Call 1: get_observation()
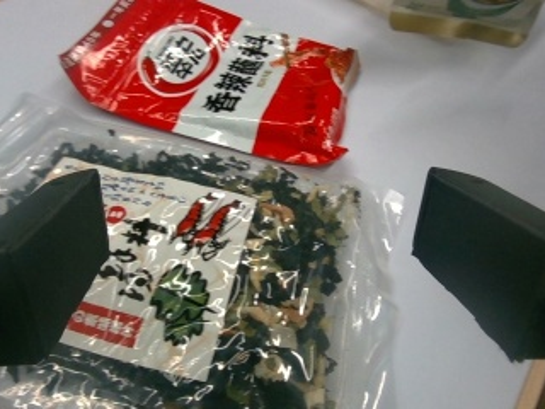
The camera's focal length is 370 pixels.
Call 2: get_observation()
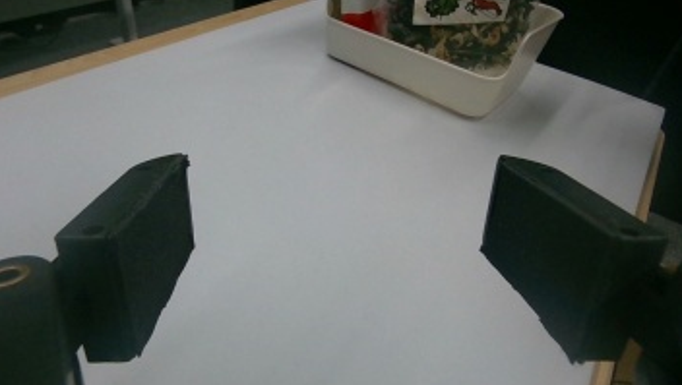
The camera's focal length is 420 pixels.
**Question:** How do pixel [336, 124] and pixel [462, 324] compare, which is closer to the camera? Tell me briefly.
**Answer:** Closer: pixel [462, 324]

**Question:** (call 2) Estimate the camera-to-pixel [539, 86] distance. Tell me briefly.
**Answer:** Approximately 0.554 m.

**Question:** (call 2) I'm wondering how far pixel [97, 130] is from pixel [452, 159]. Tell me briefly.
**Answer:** Somewhere around 0.317 m.

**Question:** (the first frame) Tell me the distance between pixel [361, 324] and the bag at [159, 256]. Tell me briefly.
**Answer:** Just about 0.106 m.

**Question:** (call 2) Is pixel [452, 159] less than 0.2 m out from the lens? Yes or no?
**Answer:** no

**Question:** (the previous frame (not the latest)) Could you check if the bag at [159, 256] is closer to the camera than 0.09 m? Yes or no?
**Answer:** no

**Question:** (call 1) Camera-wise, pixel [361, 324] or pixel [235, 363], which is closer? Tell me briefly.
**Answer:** Pixel [235, 363], it seems.

